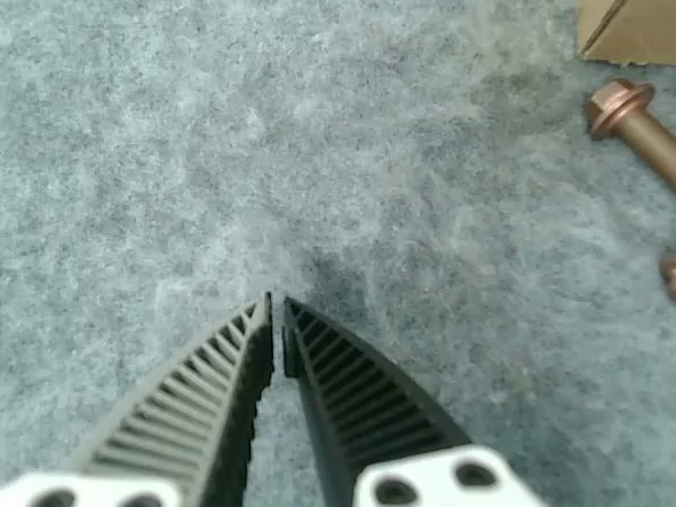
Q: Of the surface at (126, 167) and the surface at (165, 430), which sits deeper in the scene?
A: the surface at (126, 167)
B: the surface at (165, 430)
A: A
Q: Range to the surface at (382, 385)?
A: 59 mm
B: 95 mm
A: B
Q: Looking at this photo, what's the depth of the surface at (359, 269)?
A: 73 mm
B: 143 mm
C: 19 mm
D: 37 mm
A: B
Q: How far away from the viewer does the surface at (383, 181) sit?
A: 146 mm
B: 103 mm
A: A
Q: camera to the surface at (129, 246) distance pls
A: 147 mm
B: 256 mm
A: A
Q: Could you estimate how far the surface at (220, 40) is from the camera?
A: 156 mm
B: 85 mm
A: A
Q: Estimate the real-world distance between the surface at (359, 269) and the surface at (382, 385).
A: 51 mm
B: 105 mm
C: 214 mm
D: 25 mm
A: A
